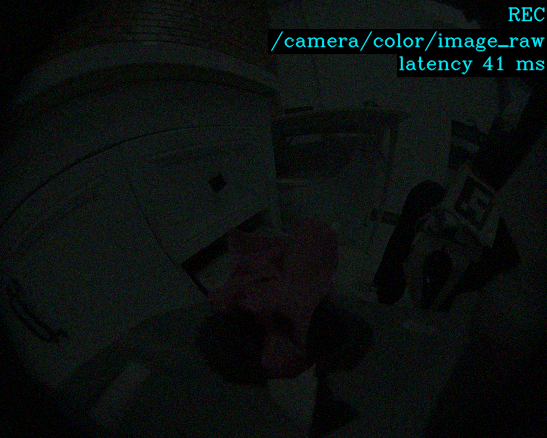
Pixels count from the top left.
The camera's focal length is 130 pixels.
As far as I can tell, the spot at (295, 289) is 2.7 in from the camera.
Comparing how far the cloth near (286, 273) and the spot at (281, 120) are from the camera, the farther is the spot at (281, 120).
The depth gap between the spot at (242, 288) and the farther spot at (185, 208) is 5.2 in.
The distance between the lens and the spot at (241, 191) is 11.7 in.
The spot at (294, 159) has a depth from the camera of 45.3 in.
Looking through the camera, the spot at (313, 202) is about 25.6 in away.
